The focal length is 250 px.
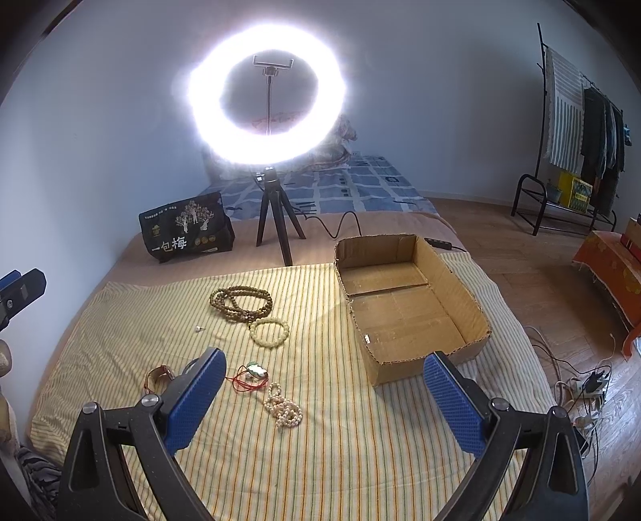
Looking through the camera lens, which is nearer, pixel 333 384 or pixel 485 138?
pixel 333 384

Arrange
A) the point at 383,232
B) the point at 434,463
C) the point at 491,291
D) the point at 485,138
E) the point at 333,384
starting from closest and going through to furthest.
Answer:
the point at 434,463 → the point at 333,384 → the point at 491,291 → the point at 383,232 → the point at 485,138

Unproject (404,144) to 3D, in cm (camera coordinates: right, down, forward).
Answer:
(58.7, -95.5, 151.4)

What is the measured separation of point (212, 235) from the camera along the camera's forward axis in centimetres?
53.5

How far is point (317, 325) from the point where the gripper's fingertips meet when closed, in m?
0.244

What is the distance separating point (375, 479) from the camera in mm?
192

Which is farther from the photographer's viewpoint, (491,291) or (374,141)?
(374,141)

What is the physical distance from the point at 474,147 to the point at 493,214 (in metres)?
0.545

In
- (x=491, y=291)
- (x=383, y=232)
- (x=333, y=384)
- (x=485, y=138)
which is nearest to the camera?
(x=333, y=384)

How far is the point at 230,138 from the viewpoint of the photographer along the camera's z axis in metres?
0.369

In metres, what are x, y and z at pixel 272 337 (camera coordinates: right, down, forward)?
(-0.074, 0.089, 0.357)

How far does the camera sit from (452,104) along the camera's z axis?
126.2cm

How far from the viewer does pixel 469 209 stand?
158.4 centimetres

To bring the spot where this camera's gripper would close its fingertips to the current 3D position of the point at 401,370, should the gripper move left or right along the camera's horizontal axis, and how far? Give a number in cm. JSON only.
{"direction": "right", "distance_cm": 8.8}

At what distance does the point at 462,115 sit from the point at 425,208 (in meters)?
1.302

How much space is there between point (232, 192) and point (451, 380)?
1.113 meters

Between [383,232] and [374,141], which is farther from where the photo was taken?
[374,141]

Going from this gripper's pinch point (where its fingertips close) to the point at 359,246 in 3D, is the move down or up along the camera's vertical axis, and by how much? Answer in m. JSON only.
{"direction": "up", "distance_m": 0.096}

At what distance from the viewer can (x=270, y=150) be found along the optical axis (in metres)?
0.407

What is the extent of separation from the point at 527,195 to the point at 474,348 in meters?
2.238

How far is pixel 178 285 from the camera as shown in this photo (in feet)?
1.523

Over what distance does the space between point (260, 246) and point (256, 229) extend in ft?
0.316

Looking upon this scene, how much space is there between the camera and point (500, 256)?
107.7 cm

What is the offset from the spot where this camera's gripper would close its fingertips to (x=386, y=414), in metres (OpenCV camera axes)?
(0.076, 0.125, 0.125)

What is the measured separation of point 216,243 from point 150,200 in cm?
48.1

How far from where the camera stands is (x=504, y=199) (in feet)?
5.425

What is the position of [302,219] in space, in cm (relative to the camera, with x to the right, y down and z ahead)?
(-5.5, -16.8, 68.9)
